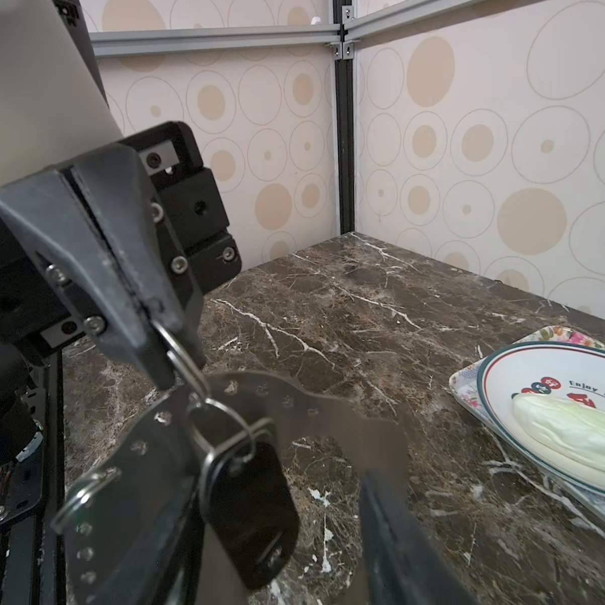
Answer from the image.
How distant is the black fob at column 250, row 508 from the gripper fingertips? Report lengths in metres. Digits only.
0.020
